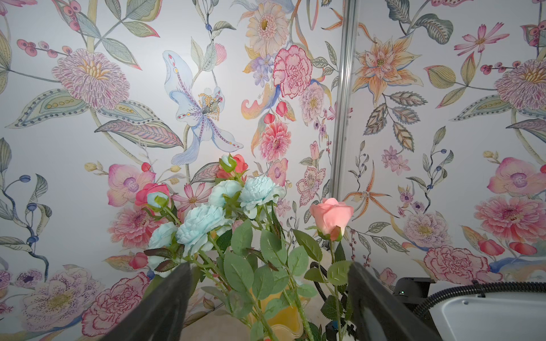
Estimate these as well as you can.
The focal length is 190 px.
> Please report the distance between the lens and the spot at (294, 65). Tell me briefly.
61.1 cm, roughly.
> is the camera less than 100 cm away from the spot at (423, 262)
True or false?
true
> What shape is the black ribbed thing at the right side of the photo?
It is a long, thin tube that curves.
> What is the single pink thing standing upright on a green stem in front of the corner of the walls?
It is a pink rose, which looks artificial.
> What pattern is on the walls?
Colourful flowers and leaves
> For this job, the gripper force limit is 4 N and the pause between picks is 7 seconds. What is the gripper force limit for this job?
The gripper force limit is 4 N.
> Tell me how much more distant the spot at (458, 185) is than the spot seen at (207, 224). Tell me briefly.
Looks like 27.6 cm.
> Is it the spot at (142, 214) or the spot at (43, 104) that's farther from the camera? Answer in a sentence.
The spot at (142, 214) sits farther back.
